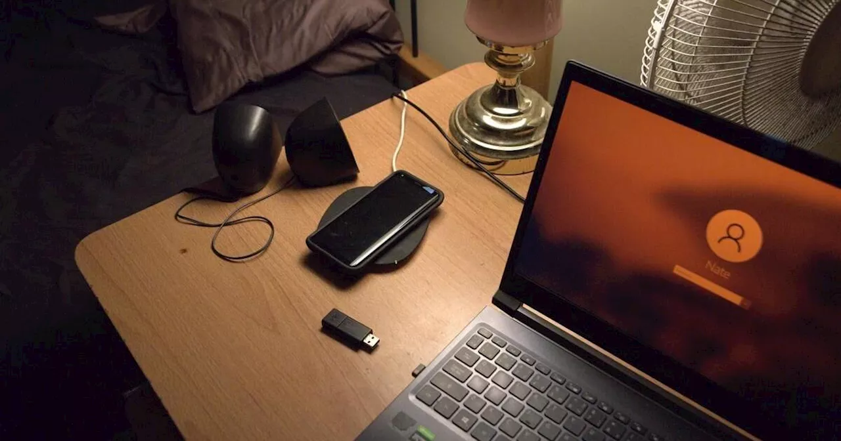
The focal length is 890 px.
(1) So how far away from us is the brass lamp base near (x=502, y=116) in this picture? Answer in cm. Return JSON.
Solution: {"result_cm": 104.1}
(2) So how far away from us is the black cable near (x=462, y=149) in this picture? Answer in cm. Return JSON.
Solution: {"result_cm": 103.5}
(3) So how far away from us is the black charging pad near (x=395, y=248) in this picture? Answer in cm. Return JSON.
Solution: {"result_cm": 91.4}
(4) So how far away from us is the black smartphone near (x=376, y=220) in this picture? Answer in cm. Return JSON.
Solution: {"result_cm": 92.5}
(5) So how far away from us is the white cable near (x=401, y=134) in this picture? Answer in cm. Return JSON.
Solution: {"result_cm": 106.4}
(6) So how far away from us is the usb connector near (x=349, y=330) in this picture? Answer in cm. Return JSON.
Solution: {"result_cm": 84.5}
